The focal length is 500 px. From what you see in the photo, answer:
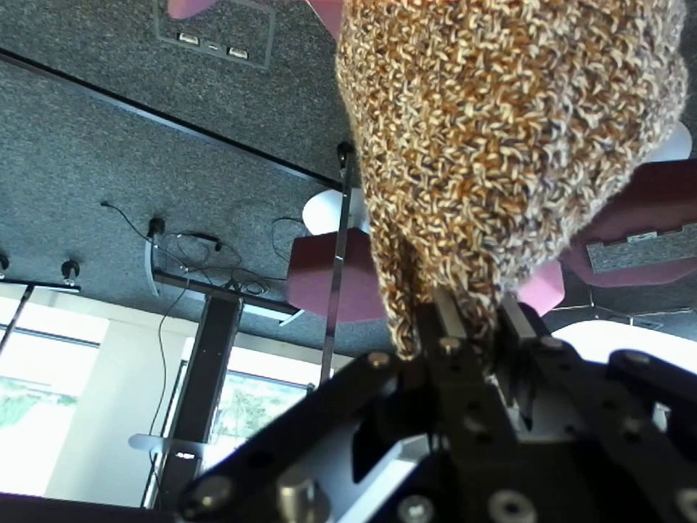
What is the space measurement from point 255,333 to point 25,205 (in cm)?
152.8

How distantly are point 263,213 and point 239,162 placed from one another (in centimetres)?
32.7

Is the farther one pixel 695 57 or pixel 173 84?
pixel 173 84

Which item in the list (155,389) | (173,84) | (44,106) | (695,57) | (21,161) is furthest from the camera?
(155,389)

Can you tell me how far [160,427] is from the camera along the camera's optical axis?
3.081 m

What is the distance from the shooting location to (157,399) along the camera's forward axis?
3130mm

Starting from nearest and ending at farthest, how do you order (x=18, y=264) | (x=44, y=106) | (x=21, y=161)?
(x=44, y=106) < (x=21, y=161) < (x=18, y=264)

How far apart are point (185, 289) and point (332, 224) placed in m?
1.130

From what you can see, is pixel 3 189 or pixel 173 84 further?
pixel 3 189

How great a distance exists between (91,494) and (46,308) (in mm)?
1158

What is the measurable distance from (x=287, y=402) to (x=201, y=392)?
3.970 feet

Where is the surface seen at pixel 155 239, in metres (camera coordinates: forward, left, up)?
(2.474, 0.934, 0.108)

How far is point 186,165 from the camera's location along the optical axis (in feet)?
6.653

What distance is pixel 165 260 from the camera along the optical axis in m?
2.652

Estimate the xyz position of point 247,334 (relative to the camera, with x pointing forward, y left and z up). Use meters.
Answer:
(3.444, 0.683, -0.500)

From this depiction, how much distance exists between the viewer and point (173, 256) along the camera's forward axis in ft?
8.599

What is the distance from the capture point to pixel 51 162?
2093mm

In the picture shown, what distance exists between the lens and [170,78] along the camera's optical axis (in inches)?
65.34

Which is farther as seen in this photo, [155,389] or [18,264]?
[155,389]

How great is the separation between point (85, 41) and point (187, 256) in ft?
4.024

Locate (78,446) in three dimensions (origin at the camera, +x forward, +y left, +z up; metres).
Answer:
(2.936, 1.543, -1.060)

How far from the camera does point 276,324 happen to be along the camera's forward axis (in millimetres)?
3227

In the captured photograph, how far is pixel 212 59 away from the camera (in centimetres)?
158.1
